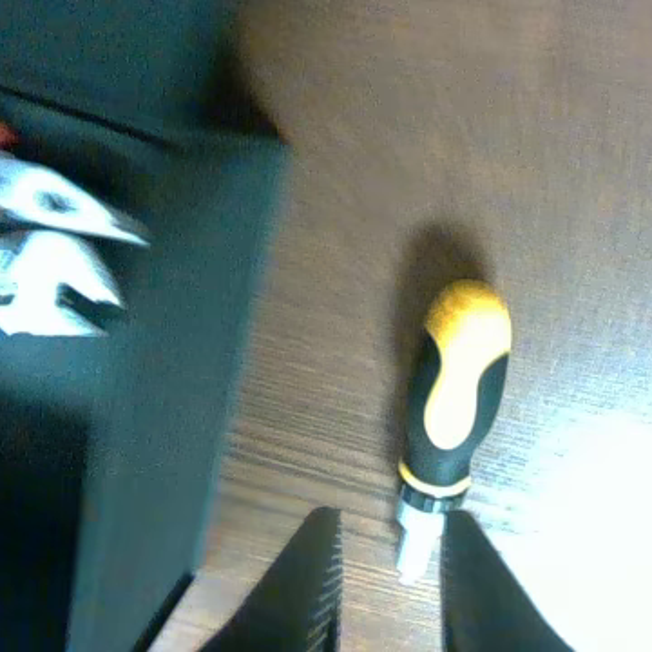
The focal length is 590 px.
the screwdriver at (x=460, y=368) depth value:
17.2 centimetres
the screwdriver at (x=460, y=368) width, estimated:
2.3 centimetres
